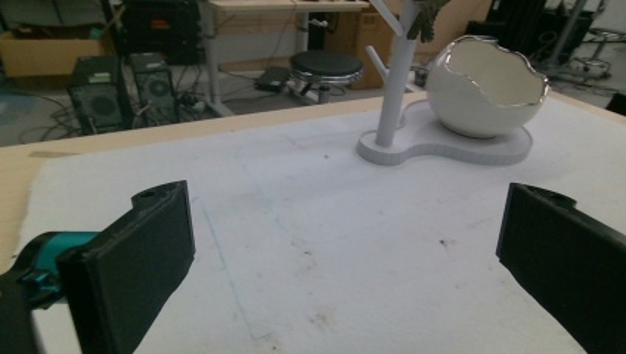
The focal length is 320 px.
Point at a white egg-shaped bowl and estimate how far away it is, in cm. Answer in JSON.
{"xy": [502, 93], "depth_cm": 42.1}
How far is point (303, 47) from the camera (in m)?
1.93
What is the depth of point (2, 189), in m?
0.30
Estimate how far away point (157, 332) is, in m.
0.19
